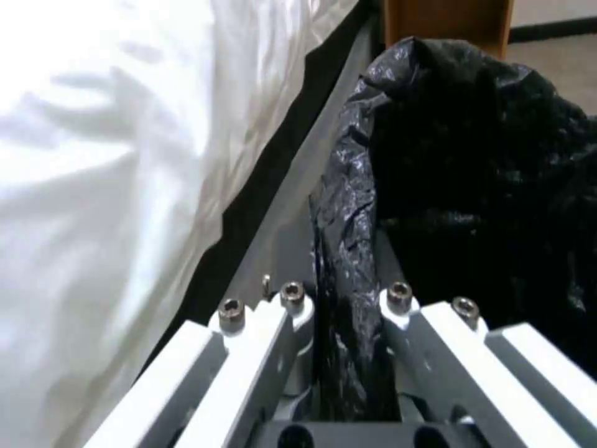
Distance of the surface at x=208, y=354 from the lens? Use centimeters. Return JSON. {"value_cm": 8}
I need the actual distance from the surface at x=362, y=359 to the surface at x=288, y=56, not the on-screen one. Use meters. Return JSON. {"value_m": 0.49}
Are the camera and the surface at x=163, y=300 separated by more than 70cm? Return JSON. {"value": false}
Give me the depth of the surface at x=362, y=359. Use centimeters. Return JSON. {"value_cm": 9}
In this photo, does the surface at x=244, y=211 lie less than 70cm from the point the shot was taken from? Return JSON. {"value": true}
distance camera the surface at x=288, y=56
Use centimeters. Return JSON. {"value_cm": 52}
